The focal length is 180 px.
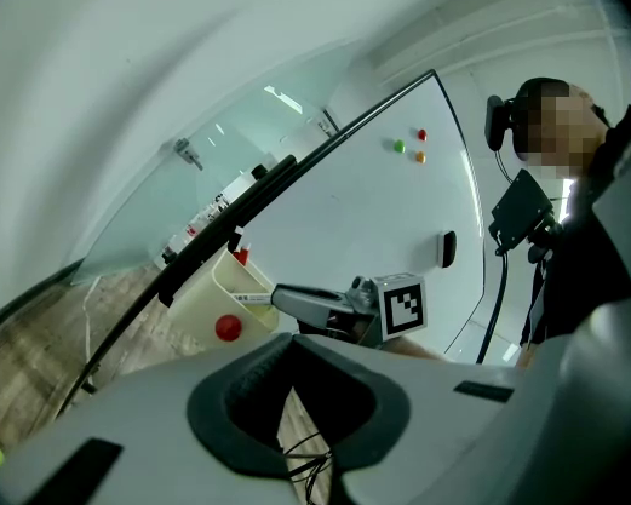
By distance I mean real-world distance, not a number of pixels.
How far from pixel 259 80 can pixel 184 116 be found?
1.445ft

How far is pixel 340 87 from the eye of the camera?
137.5 centimetres

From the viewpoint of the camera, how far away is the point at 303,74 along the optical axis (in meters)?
0.88

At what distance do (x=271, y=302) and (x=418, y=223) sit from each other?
16.18 inches

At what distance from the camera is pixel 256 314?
26.0cm

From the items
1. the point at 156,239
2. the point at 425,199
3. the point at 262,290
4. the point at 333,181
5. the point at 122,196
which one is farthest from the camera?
the point at 156,239

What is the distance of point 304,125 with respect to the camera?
163.2cm

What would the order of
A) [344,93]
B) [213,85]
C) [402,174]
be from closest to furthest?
1. [402,174]
2. [213,85]
3. [344,93]

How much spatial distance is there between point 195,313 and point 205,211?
1613 millimetres

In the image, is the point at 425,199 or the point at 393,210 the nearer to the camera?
the point at 393,210

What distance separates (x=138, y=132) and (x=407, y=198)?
848mm

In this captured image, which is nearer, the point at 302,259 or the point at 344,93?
the point at 302,259

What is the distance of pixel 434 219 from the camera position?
47.0 centimetres

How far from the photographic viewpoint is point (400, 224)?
416 mm

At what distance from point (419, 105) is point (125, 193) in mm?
1177

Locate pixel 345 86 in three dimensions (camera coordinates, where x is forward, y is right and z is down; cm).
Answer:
(141.2, 34.7, -161.8)

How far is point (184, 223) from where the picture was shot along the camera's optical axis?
1.34m

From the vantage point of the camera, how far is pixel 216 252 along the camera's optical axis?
25.2 cm

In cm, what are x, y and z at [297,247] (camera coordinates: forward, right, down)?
(32.4, -3.2, -0.9)

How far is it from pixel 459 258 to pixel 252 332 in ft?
2.38

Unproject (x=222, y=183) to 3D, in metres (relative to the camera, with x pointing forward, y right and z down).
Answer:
(1.322, -0.760, -0.570)

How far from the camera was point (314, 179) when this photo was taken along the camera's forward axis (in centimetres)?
30.2

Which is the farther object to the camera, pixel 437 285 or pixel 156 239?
pixel 156 239
